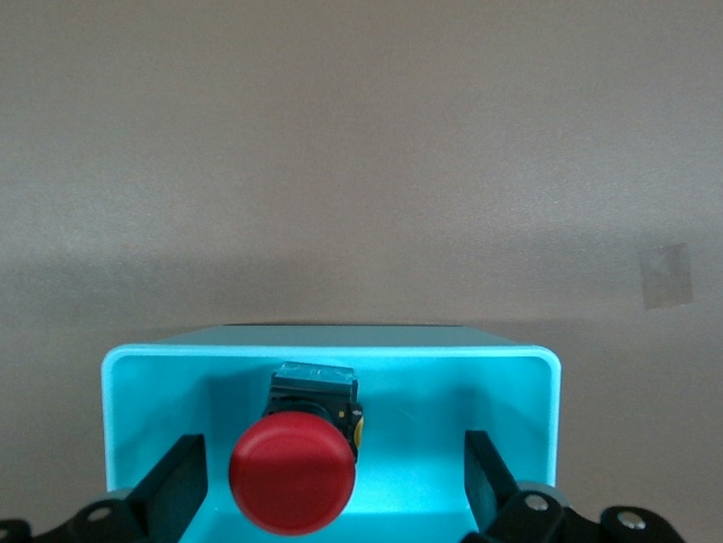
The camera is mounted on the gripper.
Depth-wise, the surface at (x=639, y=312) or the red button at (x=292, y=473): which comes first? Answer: the red button at (x=292, y=473)
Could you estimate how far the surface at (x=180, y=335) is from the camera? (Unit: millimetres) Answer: 190 millimetres
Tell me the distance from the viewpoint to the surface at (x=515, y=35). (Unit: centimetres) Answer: 19.6 centimetres
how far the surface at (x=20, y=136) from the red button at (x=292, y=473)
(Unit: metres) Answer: 0.192 metres
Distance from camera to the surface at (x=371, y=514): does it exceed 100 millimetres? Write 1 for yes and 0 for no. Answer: 1
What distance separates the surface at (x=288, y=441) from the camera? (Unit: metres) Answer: 0.140 metres
